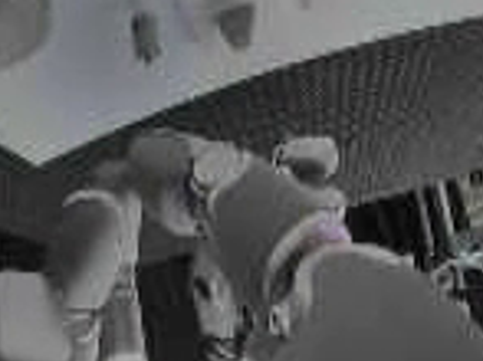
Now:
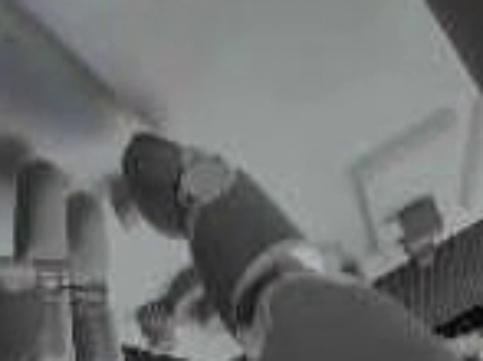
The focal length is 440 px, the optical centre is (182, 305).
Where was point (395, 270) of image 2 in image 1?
[237, 87]
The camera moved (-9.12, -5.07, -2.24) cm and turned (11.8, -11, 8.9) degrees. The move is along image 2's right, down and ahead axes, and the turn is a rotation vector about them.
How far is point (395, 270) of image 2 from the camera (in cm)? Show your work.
Same point in image 1: (237, 87)
Lens distortion: too large to triangulate
Estimated depth ~ 33.8 cm
